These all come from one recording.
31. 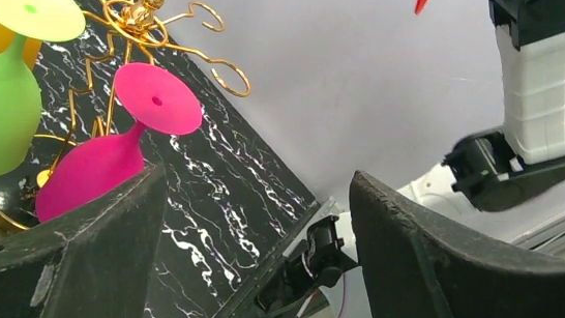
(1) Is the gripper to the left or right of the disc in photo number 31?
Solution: right
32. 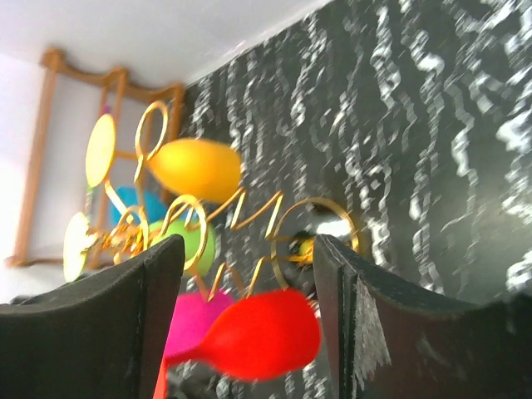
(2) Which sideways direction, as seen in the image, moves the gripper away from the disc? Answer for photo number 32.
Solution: right
